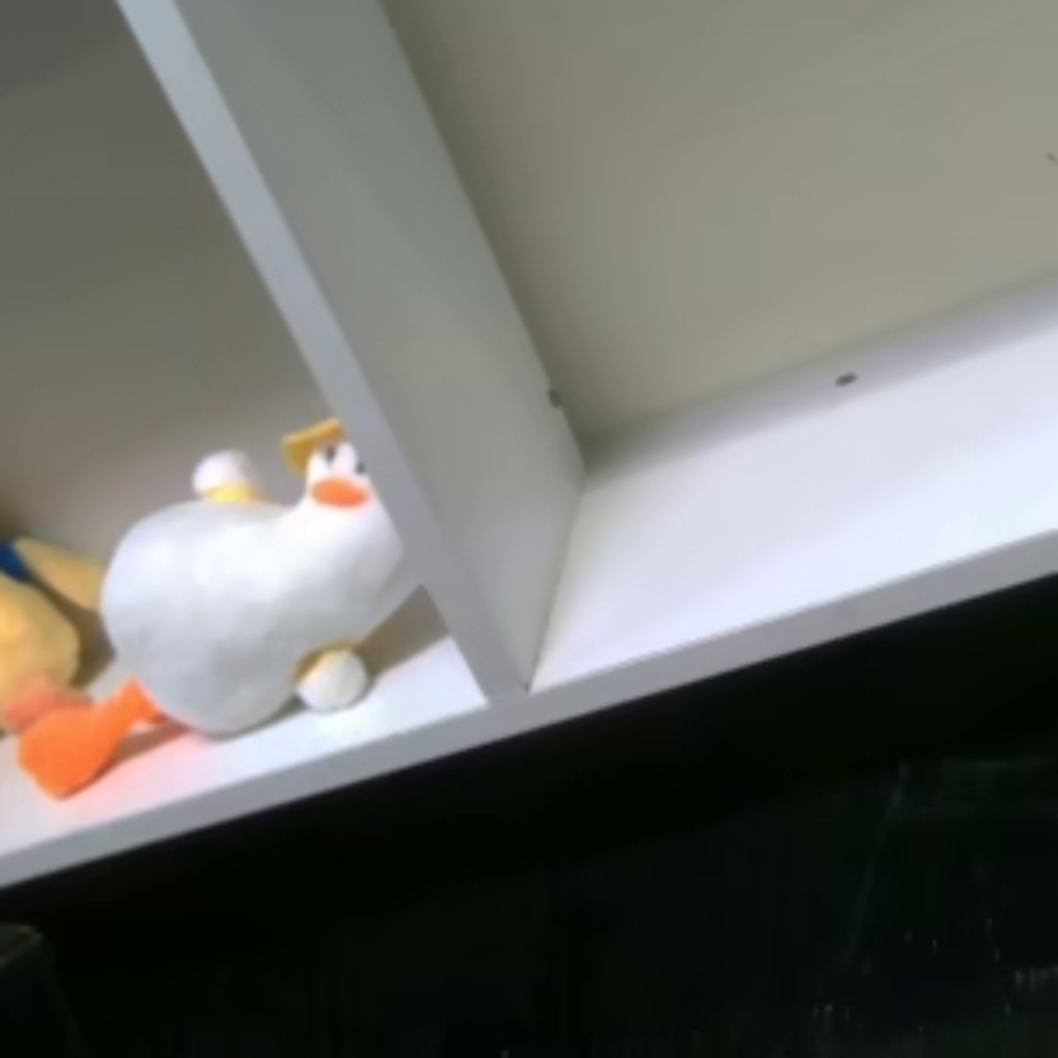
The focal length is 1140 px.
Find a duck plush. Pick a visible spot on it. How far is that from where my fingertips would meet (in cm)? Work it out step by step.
Where the fingertips would meet: at (610, 960), depth ≈ 9.9 cm
Duck plush: at (252, 586), depth ≈ 35.3 cm
Ahead = object depth - fingertip depth = 35.3 - 9.9 = 25.4 cm
Right of the fingertips ≈ -11.0 cm
Down from the fingertips ≈ -3.8 cm
Total distance = sqrt(ahead^2 + right^2 + down^2) = sqrt(25.4^2 + (-11.0)^2 + (-3.8)^2) = 27.9 cm
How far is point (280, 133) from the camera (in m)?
0.291
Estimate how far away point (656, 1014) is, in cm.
33.2
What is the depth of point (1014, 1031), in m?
0.281
